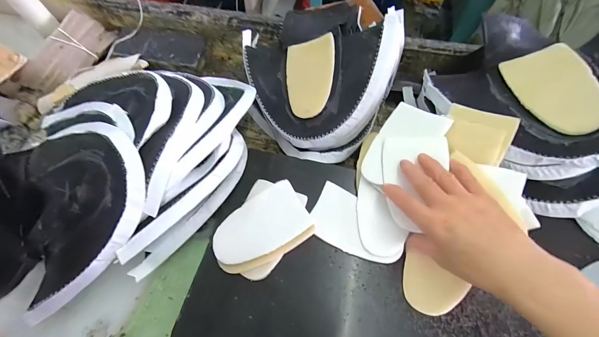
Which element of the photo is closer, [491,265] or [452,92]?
[491,265]

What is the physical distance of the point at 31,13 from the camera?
45.6 centimetres

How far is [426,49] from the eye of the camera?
1.361 ft

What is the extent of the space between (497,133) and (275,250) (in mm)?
276

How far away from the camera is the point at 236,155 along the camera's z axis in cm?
33.1

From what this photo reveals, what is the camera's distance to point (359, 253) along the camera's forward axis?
30.1cm

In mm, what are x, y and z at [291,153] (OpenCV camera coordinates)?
(-11, -22, 392)

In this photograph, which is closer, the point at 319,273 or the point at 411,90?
the point at 319,273

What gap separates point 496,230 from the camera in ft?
0.706

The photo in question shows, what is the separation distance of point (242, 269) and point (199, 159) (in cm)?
13.1

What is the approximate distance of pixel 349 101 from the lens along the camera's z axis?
1.150 ft

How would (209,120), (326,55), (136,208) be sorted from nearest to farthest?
(136,208) → (209,120) → (326,55)

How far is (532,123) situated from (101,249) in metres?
0.473

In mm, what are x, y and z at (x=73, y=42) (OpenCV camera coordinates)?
(-393, -221, 462)

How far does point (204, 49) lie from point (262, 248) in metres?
0.373

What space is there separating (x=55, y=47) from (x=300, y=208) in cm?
49.2

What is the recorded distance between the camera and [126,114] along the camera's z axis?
30.8 centimetres

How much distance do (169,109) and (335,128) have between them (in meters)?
0.204

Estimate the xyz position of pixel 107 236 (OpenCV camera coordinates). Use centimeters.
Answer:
(-19.2, 6.8, 26.4)

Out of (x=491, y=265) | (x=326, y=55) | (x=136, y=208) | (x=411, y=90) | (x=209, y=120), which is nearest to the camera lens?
(x=491, y=265)

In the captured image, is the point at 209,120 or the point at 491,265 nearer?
the point at 491,265

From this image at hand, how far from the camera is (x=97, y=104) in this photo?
325mm

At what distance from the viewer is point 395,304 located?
0.277 meters
